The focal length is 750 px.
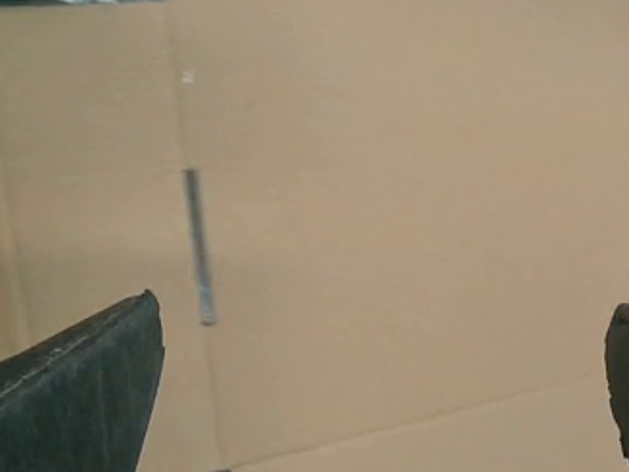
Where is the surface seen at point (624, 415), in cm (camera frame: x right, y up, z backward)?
(5.6, -3.2, -13.1)

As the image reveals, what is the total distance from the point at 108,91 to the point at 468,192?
0.150 metres

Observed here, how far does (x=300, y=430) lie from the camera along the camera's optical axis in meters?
0.313

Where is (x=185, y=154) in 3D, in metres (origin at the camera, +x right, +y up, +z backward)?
(-0.047, 0.030, -0.281)

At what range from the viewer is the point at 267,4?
0.919 feet

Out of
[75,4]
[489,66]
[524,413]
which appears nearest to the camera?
[75,4]

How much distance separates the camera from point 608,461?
36.7 centimetres

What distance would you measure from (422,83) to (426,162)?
32mm

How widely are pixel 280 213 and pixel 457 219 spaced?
78 mm

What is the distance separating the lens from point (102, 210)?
10.84 inches

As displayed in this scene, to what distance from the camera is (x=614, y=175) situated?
34.0 cm

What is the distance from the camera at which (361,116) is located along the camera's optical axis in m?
0.298

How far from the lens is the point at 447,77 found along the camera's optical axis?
306mm

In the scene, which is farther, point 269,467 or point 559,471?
point 559,471

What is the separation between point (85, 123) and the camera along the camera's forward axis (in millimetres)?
269

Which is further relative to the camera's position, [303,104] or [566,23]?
[566,23]

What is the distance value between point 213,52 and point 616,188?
0.639ft

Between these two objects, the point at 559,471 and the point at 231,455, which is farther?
the point at 559,471

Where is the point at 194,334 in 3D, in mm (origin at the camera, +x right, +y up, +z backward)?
(-45, -37, -293)

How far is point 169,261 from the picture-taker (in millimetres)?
285

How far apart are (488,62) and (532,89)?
0.99 inches

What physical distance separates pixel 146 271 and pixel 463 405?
0.498ft

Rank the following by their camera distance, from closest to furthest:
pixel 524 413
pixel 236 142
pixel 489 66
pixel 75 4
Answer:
1. pixel 75 4
2. pixel 236 142
3. pixel 489 66
4. pixel 524 413
